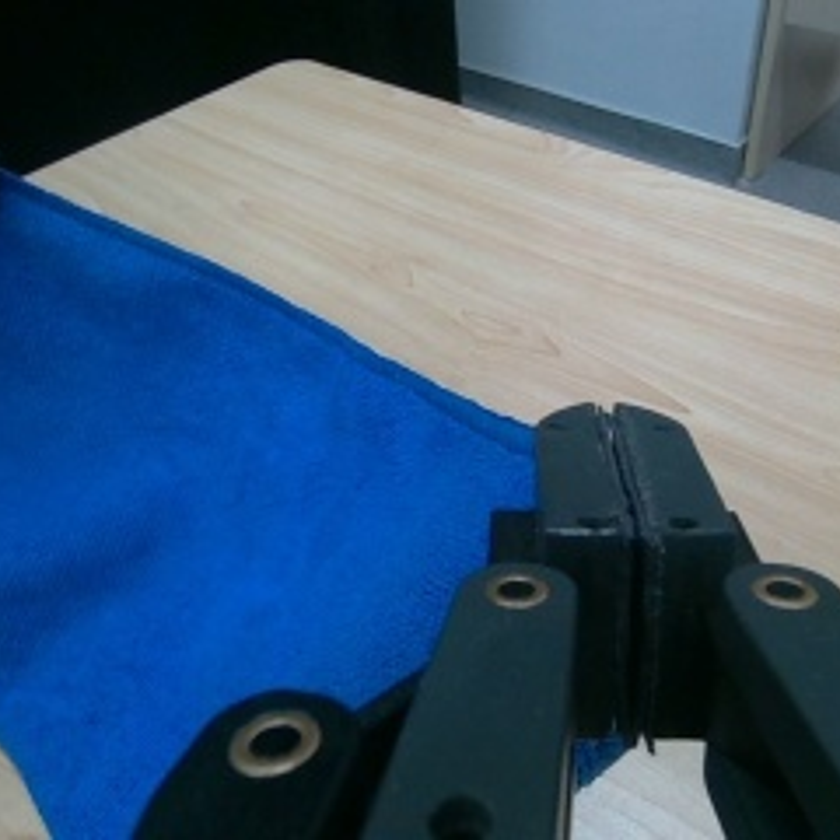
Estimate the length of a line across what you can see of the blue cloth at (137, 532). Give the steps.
Physical span ≈ 17.6 cm
Endpoints: (17, 762), (264, 291)
Span in the image = √((264 - 17)² + (762 - 291)²) = 532 px
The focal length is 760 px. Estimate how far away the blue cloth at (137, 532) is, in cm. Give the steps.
Distance from the camera = focal length × physical span / span in the image = 760 × 17.6 / 532 = 25.1 cm
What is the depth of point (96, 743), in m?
0.244
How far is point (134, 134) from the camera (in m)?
0.565
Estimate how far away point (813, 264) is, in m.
0.421
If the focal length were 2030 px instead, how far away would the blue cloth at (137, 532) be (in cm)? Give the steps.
Distance from the camera = focal length × physical span / span in the image = 2030 × 17.6 / 532 = 67.2 cm
